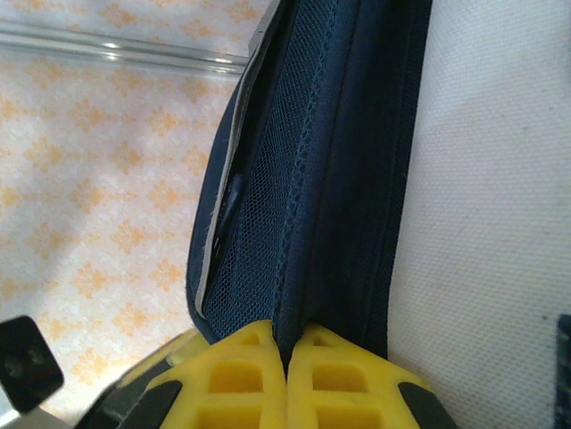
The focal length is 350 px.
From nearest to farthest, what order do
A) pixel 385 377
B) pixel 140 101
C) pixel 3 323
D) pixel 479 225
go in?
pixel 385 377
pixel 479 225
pixel 3 323
pixel 140 101

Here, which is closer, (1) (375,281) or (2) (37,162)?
(1) (375,281)

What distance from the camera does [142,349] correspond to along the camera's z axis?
60.4 cm

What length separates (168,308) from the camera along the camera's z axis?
0.627 meters

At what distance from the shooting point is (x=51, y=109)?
0.578m

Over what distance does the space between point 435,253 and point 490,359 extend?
2.8 centimetres

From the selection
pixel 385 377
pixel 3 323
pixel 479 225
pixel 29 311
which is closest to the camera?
pixel 385 377

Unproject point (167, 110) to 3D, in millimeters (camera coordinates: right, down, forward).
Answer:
(-230, -190, 655)

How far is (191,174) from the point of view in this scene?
2.176 feet

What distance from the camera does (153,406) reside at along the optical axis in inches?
2.22

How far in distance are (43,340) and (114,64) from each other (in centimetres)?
58.2

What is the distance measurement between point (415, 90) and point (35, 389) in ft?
0.667

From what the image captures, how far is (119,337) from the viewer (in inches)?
23.26

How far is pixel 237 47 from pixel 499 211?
0.674 meters

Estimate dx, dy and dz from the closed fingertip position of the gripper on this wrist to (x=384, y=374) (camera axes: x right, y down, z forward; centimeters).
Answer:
(1.8, -0.4, -2.7)

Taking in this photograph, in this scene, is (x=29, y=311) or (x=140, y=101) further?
(x=140, y=101)

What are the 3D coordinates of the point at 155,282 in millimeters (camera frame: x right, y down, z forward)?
(-239, 127, 622)

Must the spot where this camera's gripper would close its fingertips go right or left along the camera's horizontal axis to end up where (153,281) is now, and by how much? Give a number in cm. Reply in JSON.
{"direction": "left", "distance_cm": 24.3}

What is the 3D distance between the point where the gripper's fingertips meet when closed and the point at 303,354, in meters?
0.021

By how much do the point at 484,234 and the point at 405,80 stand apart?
55mm

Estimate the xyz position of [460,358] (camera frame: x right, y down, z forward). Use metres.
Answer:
(0.042, 0.036, 0.084)

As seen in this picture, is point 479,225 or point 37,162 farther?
point 37,162

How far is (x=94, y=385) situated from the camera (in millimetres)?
570

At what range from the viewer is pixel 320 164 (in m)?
0.094

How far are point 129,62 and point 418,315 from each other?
0.689m

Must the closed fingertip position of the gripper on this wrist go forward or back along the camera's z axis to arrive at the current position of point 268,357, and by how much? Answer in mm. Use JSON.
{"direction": "back", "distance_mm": 21}

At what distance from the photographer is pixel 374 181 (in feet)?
0.360
